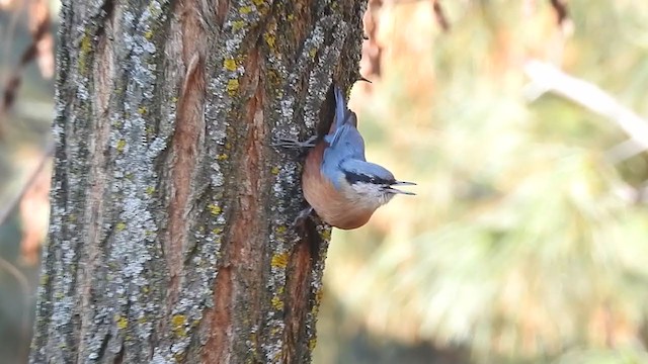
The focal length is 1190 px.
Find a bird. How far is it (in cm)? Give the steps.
Location: (345, 174)
Edges: (333, 87), (356, 228)
Size in pixels = √((356 - 333)² + (228 - 87)²) = 143 px
Actual size ≈ 8.0 cm
Depth = focal length · actual size / size in pixels = 1190 · 8.0 / 143 = 66.6 cm
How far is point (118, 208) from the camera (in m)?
0.61
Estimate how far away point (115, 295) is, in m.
0.61
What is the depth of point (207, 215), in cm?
61.2
